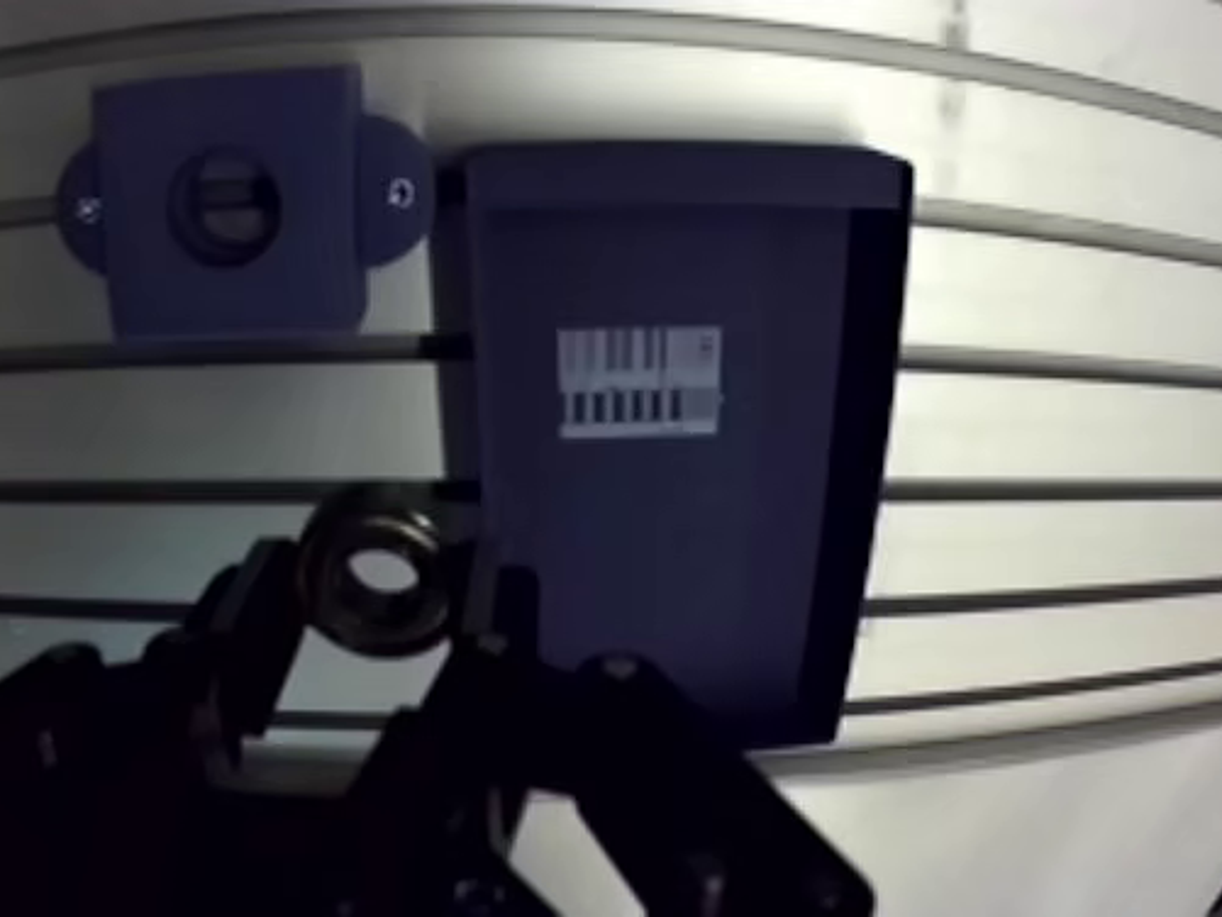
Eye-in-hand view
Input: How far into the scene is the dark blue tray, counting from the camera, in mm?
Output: 289 mm.
